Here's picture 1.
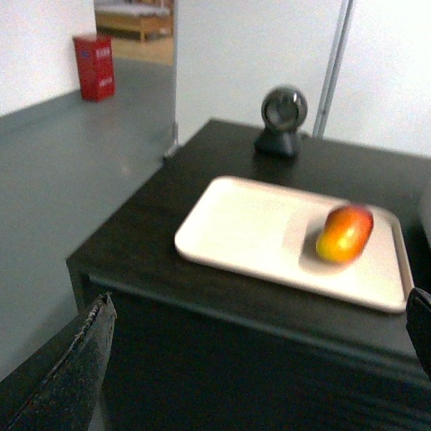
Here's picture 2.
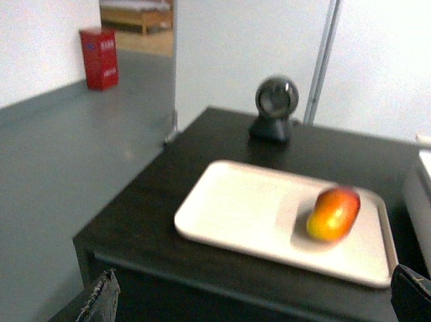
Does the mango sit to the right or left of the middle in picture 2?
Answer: right
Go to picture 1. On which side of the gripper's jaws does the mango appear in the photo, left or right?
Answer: right
